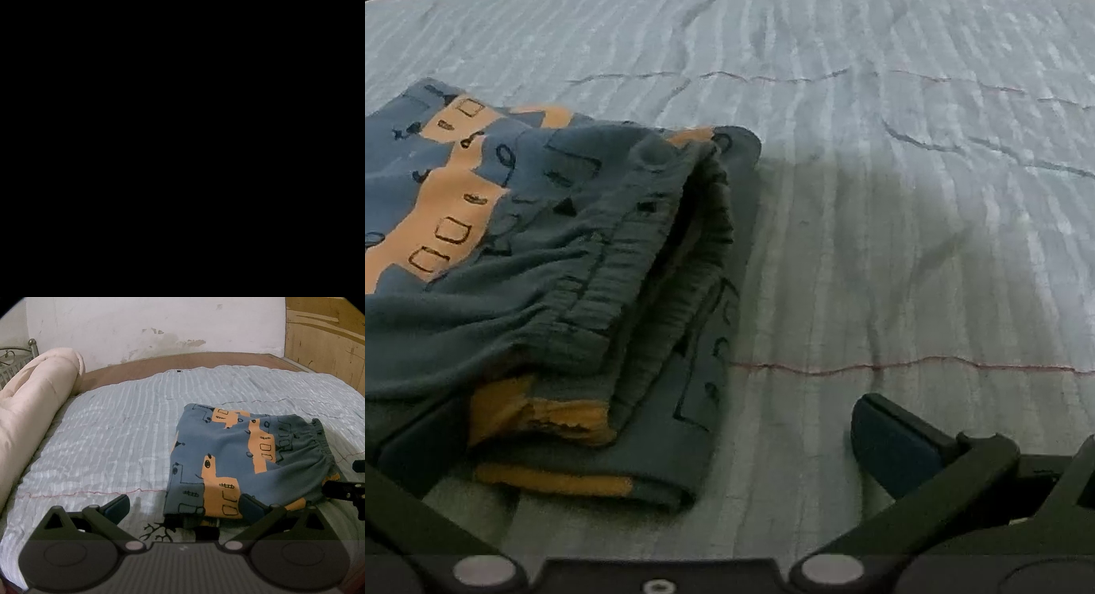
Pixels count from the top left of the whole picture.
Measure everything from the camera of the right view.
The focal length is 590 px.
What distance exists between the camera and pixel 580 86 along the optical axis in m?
0.337

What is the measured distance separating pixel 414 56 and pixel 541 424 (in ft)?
1.367

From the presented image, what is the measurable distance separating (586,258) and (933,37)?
12.28 inches

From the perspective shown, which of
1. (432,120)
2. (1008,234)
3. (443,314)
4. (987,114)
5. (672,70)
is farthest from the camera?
(672,70)

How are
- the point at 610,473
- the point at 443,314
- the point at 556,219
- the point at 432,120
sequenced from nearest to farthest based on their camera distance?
the point at 610,473, the point at 443,314, the point at 556,219, the point at 432,120

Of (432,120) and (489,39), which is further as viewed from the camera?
(489,39)

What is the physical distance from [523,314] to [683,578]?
4.48 inches

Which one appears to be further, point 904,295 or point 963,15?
point 963,15

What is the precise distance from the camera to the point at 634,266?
16.4 cm

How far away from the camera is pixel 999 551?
60 millimetres

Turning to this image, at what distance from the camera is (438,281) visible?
0.614 ft

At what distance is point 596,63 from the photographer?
35.9 centimetres

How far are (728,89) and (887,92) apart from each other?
0.090 meters

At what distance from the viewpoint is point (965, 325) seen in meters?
0.189

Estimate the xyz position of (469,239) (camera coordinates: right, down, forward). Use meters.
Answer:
(-0.097, -0.021, 0.204)

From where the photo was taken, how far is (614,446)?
14.5 cm

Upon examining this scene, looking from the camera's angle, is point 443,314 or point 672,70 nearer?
point 443,314

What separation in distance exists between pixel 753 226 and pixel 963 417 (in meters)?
0.106

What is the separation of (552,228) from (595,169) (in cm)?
3.2

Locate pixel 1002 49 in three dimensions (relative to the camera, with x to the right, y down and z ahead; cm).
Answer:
(19.1, -16.2, 34.9)

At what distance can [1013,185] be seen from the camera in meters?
0.249

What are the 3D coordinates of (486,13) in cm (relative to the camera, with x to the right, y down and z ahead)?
(-21.5, -25.6, 45.8)

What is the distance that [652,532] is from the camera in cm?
14.1
